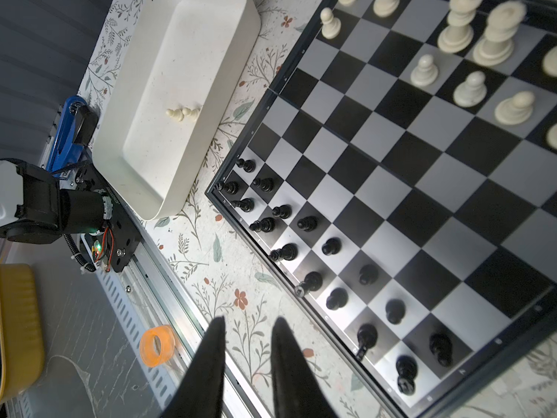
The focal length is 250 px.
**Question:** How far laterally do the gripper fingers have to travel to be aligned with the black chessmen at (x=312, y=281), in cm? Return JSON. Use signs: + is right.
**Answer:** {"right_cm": 5.2}

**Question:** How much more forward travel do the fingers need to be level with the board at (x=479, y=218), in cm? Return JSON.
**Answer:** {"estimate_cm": 6.9}

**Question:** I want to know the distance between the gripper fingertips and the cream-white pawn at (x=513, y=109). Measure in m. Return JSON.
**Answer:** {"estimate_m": 0.184}

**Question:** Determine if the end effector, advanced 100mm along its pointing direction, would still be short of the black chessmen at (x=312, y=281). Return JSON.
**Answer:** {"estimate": false}

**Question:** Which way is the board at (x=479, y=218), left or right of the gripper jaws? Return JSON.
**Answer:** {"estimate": "right"}

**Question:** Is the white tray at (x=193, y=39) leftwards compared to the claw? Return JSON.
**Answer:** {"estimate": true}

